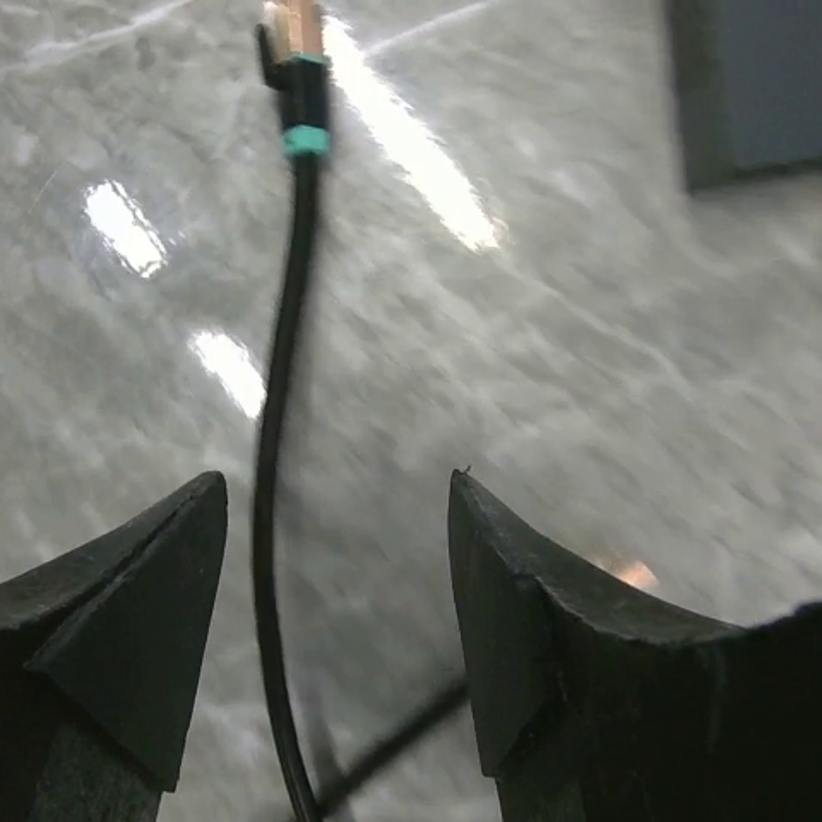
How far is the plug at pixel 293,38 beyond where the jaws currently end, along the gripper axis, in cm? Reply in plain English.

The approach depth from the fingertips to the plug at pixel 293,38 is about 8.9 cm.

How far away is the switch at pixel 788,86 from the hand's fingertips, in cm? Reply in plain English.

The distance separating the switch at pixel 788,86 from the fingertips is 12.7 cm.

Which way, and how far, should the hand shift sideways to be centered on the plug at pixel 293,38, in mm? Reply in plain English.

The side offset from the fingertips to the plug at pixel 293,38 works out to 11 mm to the left.

